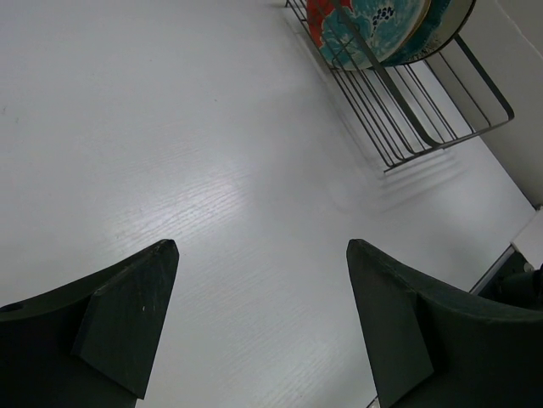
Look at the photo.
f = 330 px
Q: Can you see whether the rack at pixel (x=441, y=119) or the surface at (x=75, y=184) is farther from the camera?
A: The rack at pixel (x=441, y=119).
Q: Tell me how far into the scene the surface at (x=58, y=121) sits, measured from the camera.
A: ~14.2 inches.
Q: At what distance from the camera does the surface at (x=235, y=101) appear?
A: ~18.5 inches.
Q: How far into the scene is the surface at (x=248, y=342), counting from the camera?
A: ~13.7 inches.
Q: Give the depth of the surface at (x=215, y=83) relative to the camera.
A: ~18.5 inches.
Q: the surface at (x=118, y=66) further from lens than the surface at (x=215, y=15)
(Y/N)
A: N.
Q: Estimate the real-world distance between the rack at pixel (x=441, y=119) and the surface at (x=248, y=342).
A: ~22.8 inches.
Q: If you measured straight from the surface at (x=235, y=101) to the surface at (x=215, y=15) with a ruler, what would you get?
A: ~6.6 inches.
